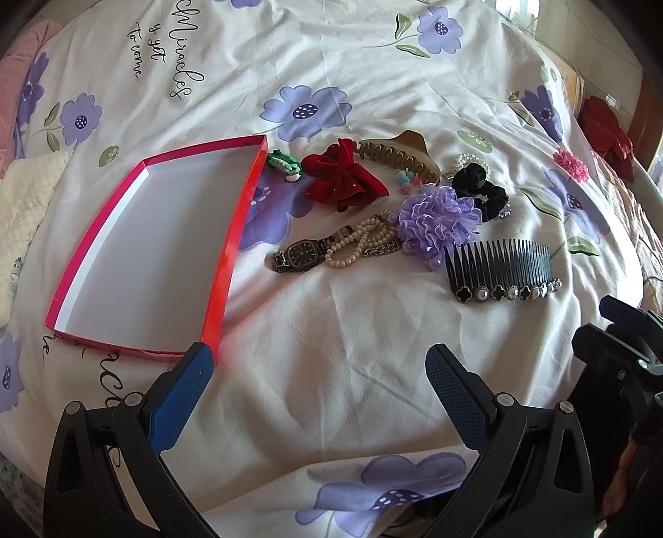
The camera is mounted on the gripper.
- Depth of the shallow red cardboard box near (157, 244) from the viewer?
- 8.9 in.
- Which is closer to where the photo was taken from, point (337, 454) or point (167, 125)?
- Point (337, 454).
- Point (233, 333) — depth?
- 6.6 in.
- What's the z-distance of point (520, 186) from the camera?
- 10.8 in.
- Can you estimate how far the shallow red cardboard box near (157, 244) is from point (337, 428)?
- 9.3 in.
- Seen from the camera, which is farther off, point (440, 118) or point (337, 428)?
- Point (440, 118).
